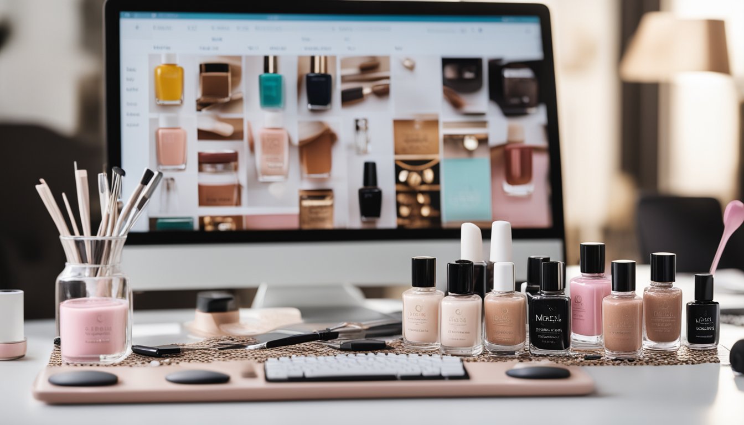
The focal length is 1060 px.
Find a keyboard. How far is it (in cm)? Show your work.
Location: (363, 368)
Endpoints: (264, 369), (463, 368)
Apparent size = √((463 - 264)² + (369 - 368)²) = 199 px
Real size ≈ 13.5 cm
Depth = focal length · real size / apparent size = 1060 · 13.5 / 199 = 71.9 cm
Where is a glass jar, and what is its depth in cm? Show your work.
Location: (93, 301)
Endpoints: (91, 237), (94, 362)
Apparent size = √((94 - 91)² + (362 - 237)²) = 125 px
Real size ≈ 9.3 cm
Depth = focal length · real size / apparent size = 1060 · 9.3 / 125 = 78.9 cm
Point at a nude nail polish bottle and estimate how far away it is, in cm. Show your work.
Location: (623, 314)
Endpoints: (622, 358), (623, 260)
Apparent size = √((623 - 622)² + (358 - 260)²) = 98 px
Real size ≈ 7.3 cm
Depth = focal length · real size / apparent size = 1060 · 7.3 / 98 = 79.0 cm
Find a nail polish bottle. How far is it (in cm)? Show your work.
Location: (588, 297)
Endpoints: (584, 349), (594, 242)
Apparent size = √((594 - 584)² + (349 - 242)²) = 107 px
Real size ≈ 8.3 cm
Depth = focal length · real size / apparent size = 1060 · 8.3 / 107 = 82.2 cm
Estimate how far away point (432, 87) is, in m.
0.99
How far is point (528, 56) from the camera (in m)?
1.00
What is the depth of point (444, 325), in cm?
80.1
